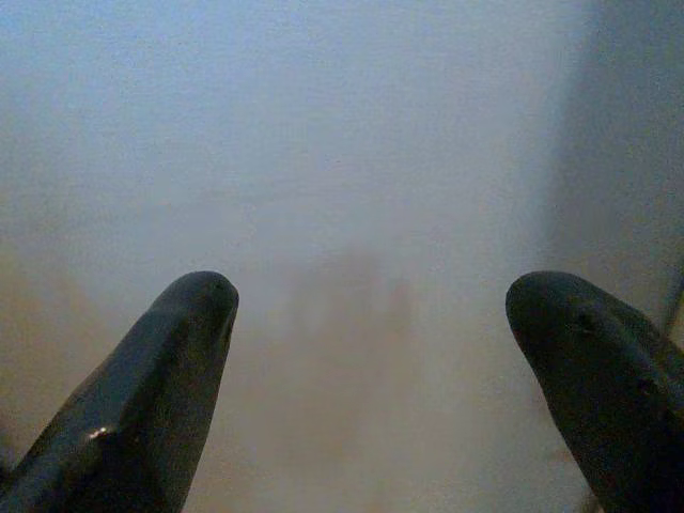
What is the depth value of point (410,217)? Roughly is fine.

Point (410,217) sits about 38 centimeters away.

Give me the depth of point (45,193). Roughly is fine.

It's 37 centimeters away.

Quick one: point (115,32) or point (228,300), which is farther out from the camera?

It would be point (115,32).

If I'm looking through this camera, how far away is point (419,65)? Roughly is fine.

Depth: 30 centimeters.

